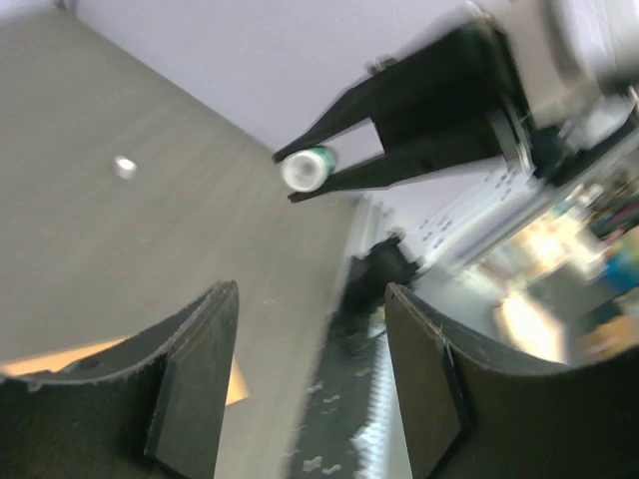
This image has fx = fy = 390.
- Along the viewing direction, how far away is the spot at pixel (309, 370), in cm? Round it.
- 55 centimetres
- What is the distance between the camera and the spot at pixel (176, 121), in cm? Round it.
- 71 centimetres
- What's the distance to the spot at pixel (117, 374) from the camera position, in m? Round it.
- 0.06 metres
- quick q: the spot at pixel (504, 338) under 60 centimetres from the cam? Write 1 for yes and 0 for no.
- 0
